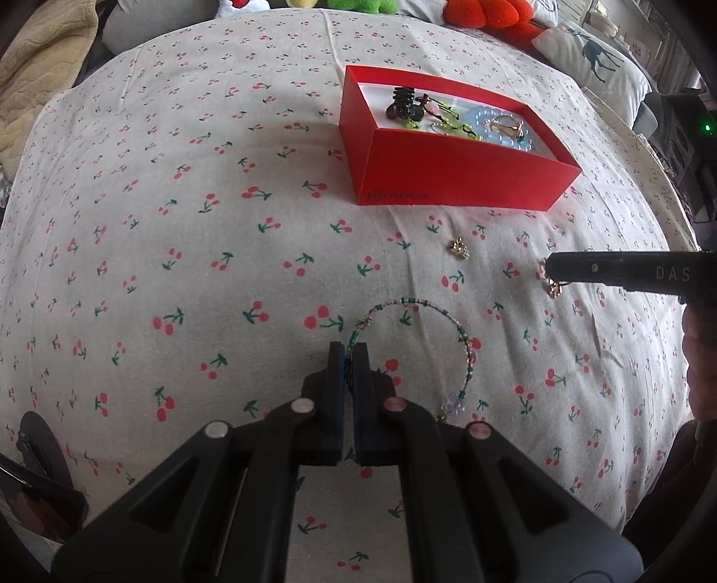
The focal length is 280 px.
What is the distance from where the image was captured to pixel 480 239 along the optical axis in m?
0.16

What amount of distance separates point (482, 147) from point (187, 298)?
17.8 centimetres

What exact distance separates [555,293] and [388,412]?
0.16 meters

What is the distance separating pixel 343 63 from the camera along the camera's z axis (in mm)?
253

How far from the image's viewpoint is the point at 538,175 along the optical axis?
0.15 meters

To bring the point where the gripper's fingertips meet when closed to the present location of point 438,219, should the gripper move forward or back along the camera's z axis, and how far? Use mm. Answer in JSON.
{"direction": "forward", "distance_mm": 35}

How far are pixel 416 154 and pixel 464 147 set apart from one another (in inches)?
1.13

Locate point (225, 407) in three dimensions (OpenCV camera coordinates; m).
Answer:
(-0.055, 0.056, 0.107)

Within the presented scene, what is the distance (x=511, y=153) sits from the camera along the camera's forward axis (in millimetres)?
131

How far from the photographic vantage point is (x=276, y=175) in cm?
16.2

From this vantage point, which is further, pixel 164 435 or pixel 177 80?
pixel 177 80

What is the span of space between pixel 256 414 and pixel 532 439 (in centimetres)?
14.3

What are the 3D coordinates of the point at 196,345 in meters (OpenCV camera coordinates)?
(-0.072, 0.030, 0.116)

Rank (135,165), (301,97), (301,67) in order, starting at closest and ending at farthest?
(135,165) → (301,97) → (301,67)

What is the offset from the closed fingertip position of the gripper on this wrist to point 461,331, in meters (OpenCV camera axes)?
(0.061, -0.009, 0.005)

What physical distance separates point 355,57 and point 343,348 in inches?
13.54

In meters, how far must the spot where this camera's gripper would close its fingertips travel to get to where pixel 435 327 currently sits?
0.05

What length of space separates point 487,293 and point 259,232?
135 mm

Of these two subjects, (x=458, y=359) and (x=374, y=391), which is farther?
(x=458, y=359)

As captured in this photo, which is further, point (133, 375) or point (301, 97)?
point (301, 97)

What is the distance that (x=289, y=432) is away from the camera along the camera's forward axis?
0.213ft

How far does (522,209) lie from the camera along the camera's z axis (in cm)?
18.5

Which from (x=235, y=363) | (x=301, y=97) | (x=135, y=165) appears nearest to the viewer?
(x=235, y=363)

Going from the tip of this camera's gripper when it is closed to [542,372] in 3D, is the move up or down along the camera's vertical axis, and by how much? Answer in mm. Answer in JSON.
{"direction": "down", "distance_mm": 18}

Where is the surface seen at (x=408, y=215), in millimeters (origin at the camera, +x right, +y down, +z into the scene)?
(38, -41, 163)

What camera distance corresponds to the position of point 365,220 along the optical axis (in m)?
0.16

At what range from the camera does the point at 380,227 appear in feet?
0.51
